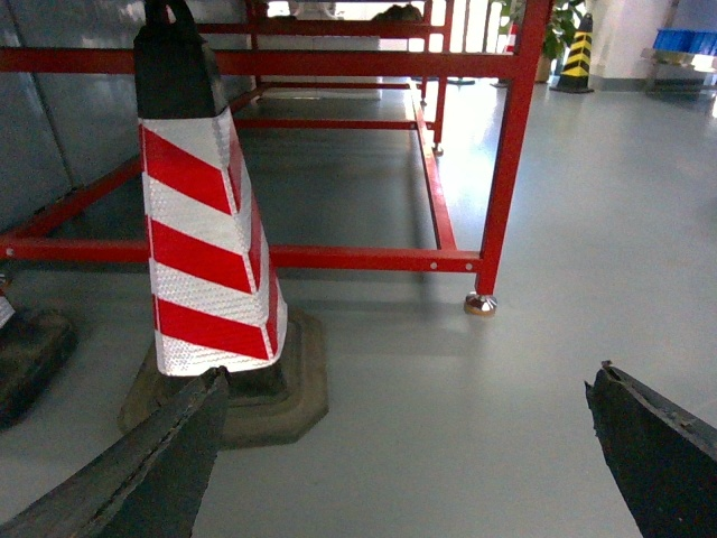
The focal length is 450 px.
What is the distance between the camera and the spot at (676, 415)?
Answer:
It's about 7.9 cm away.
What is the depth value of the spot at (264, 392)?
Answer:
Roughly 81.8 cm from the viewpoint.
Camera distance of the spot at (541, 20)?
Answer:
Roughly 77.5 cm.
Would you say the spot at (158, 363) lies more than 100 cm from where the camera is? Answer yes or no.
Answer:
no
